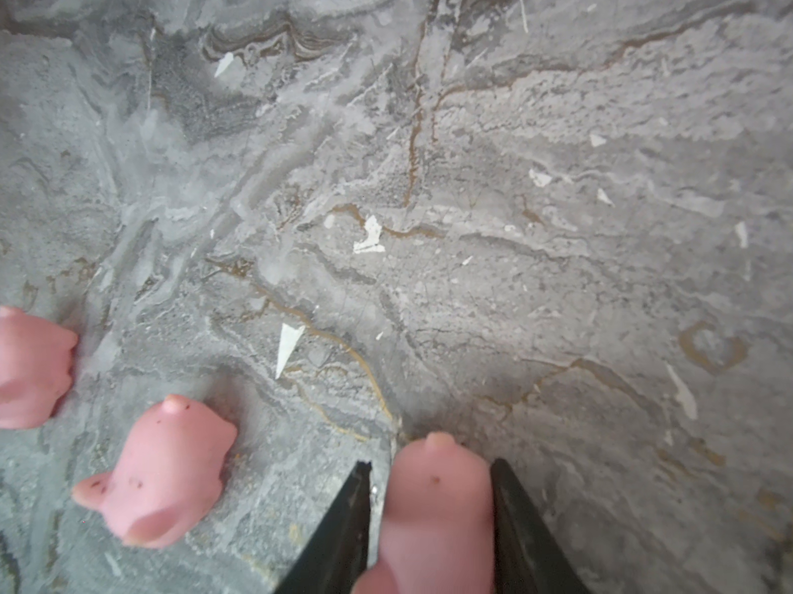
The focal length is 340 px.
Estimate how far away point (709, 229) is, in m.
0.09
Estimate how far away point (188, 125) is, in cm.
16.5
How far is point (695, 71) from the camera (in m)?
0.10
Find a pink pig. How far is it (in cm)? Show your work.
Location: (153, 498)
Edges: (127, 437), (207, 512)
Apparent size = sqrt((207 - 127)^2 + (512 - 437)^2) = 110 px
Physical size ≈ 3.5 cm
Distance from the camera = focal length * physical size / apparent size = 340 * 3.5 / 110 = 10.8 cm
